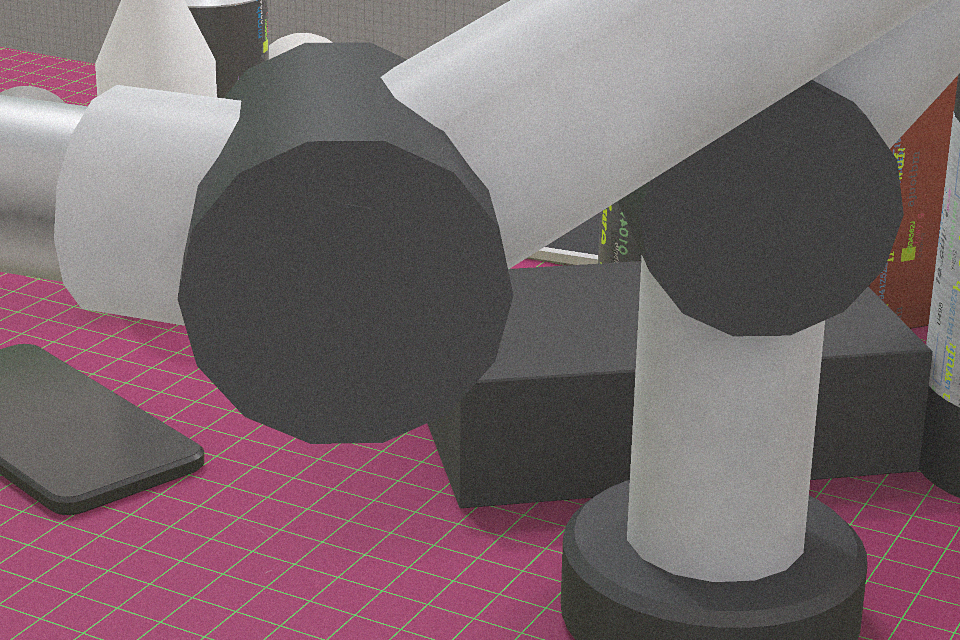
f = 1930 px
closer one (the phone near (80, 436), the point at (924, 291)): phone near (80, 436)
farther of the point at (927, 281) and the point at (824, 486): point at (927, 281)
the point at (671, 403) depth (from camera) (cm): 65.5
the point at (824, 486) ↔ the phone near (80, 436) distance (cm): 31.7
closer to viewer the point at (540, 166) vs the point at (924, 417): point at (540, 166)
